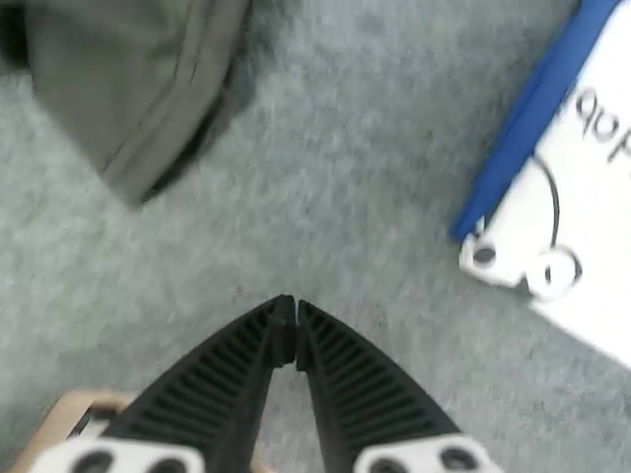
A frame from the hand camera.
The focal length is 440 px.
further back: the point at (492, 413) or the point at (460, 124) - The point at (492, 413).
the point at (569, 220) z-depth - 21.4cm.
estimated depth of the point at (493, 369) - 25.8cm.
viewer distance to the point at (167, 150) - 21.2cm.
